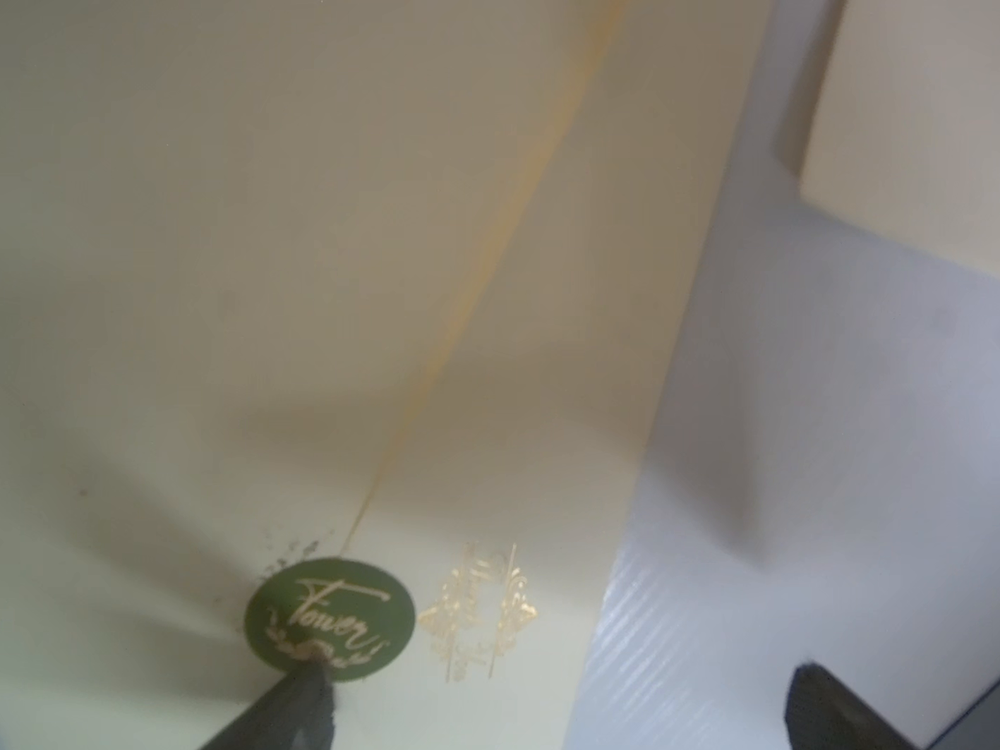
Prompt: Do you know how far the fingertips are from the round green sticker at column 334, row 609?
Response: about 1.9 inches

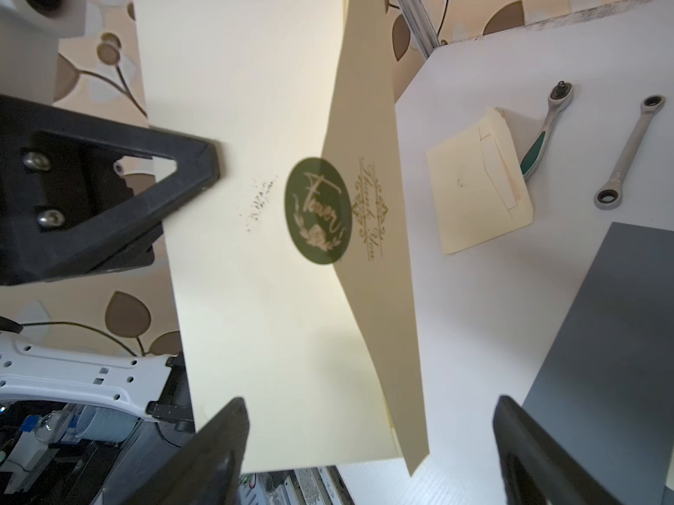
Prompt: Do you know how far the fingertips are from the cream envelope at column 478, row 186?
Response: about 14.5 inches

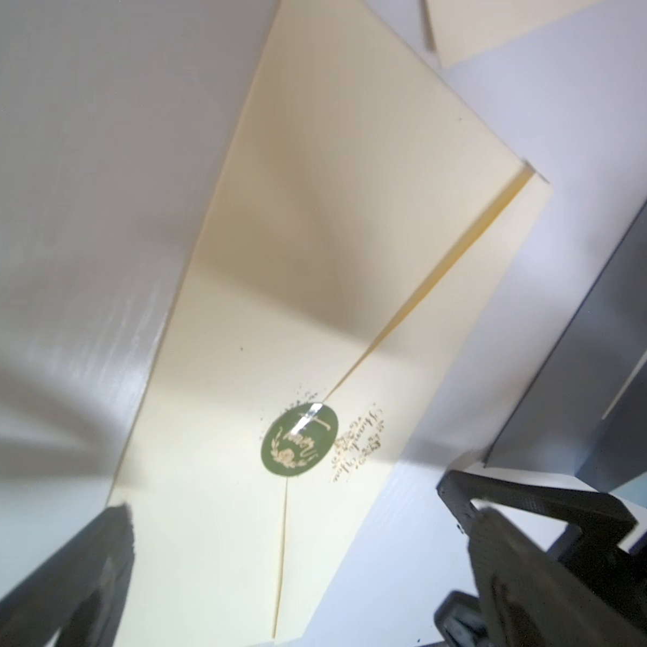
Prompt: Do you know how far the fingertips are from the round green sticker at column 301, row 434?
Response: about 1.4 inches

